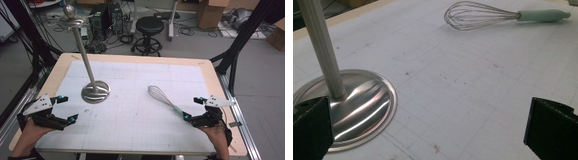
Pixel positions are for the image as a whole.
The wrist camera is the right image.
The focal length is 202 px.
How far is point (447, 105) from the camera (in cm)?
26.6
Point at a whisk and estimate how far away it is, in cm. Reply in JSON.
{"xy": [498, 15], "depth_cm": 47.6}
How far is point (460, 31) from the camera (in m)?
0.422
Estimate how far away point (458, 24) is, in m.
0.443
